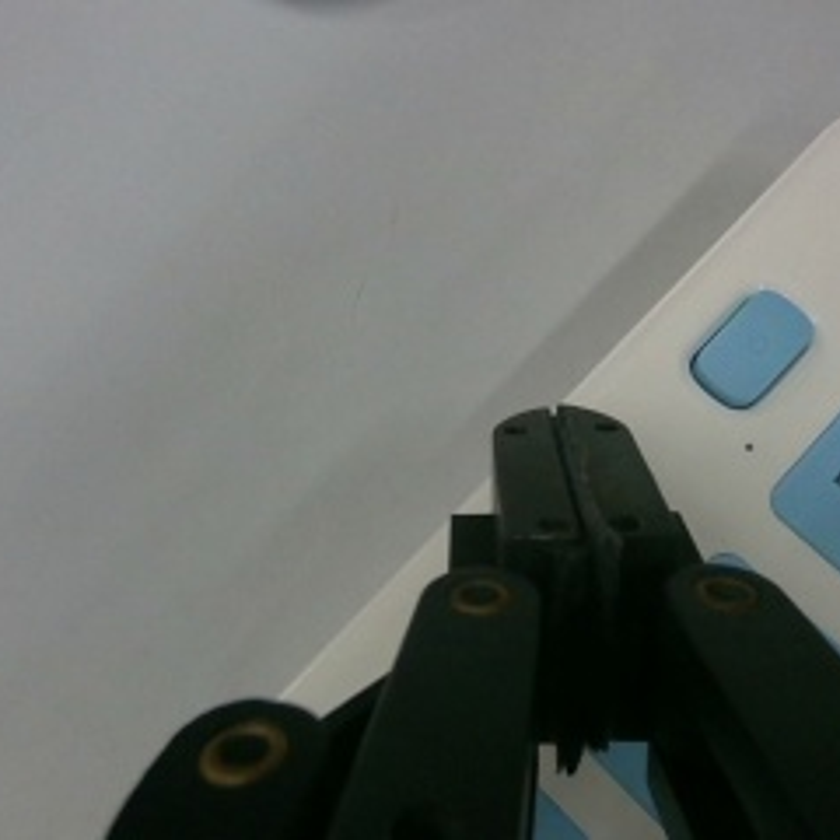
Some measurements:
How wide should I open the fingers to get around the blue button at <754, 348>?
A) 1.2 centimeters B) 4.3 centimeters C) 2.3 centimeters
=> A
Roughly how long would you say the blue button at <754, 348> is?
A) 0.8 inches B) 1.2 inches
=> A
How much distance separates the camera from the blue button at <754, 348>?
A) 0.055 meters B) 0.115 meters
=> B
